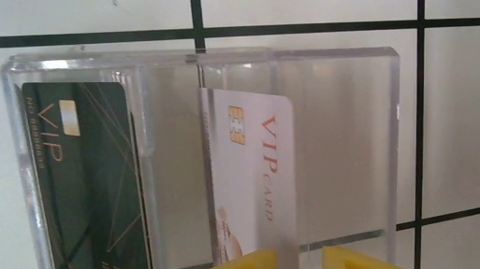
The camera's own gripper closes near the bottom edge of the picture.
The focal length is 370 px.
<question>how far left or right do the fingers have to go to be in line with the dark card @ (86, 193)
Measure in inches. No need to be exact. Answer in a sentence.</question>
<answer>Lining my fingers up with the dark card @ (86, 193) takes a sideways move of 3 inches left.</answer>
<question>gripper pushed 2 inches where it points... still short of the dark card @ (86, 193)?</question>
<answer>No</answer>
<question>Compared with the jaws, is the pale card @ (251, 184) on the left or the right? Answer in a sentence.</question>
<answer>The side of the gripper that the pale card @ (251, 184) is on is the left.</answer>
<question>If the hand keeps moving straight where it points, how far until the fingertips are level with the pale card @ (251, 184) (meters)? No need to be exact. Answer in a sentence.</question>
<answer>Measured along the approach axis, the fingertips are short of the pale card @ (251, 184) by 0.02 meters.</answer>
